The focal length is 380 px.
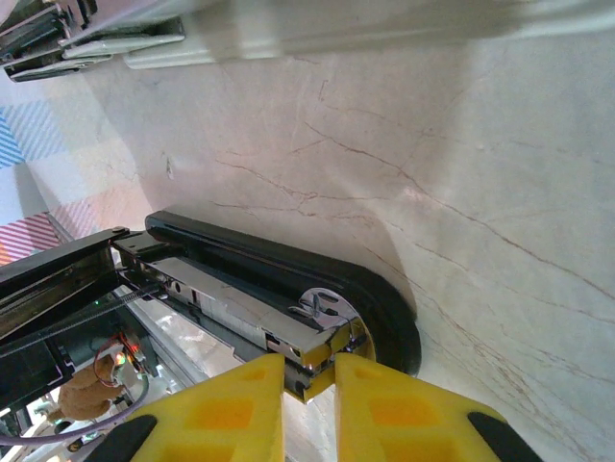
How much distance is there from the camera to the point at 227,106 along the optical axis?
0.11 m

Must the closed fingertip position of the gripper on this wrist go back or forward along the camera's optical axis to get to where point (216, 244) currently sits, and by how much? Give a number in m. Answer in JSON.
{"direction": "forward", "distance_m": 0.041}

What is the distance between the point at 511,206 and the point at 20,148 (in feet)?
2.08

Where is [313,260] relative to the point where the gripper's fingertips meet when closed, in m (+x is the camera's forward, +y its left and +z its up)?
(0.012, -0.001, 0.027)

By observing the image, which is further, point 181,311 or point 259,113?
point 181,311

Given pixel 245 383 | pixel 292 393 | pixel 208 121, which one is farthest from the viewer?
pixel 208 121

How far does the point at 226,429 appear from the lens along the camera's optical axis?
0.06 metres

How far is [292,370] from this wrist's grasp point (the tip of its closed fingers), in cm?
0.5

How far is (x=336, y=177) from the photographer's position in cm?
9.1

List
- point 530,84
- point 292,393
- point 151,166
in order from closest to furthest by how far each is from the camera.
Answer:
point 530,84 < point 292,393 < point 151,166

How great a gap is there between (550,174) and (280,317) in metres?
0.07

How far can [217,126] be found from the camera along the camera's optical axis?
0.12 meters

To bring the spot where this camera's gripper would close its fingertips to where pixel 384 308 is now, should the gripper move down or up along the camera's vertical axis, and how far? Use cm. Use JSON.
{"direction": "up", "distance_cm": 1.7}

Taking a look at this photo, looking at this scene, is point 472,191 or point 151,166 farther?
point 151,166

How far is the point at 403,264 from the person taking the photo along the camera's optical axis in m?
0.09

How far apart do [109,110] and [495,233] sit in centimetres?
19.1

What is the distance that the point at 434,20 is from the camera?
60mm

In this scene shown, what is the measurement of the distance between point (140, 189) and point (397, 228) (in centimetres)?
16.4

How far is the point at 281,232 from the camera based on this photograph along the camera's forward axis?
0.391ft

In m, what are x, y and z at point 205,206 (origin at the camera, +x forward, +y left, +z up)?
(0.153, 0.040, 0.010)

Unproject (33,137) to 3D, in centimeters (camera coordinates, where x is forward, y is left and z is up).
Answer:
(40.2, 29.0, 10.2)

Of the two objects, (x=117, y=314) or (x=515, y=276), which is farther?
(x=117, y=314)

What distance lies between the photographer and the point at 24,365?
37.0 centimetres

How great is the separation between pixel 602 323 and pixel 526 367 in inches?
0.73

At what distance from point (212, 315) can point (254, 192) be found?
0.04 m

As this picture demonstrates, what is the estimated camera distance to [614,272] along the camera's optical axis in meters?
0.06

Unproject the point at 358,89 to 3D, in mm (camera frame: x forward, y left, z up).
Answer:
(76, -11, 29)
